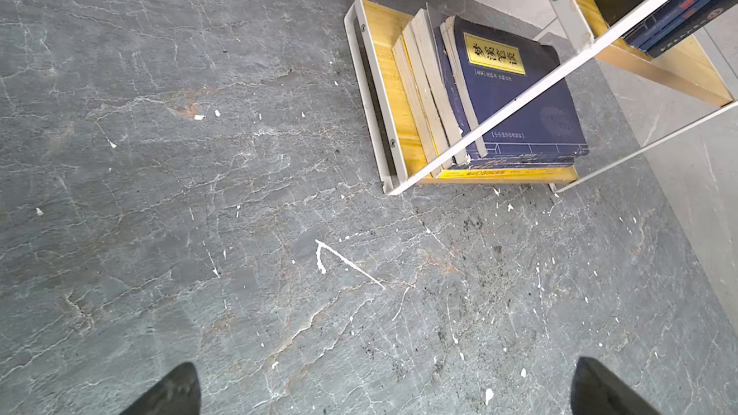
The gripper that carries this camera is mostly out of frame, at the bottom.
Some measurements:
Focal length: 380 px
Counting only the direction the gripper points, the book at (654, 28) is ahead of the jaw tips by seven inches.
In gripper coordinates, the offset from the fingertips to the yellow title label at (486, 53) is four inches to the right, one inch up and twelve inches forward.
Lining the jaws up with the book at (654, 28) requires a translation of six inches to the right and two inches up.
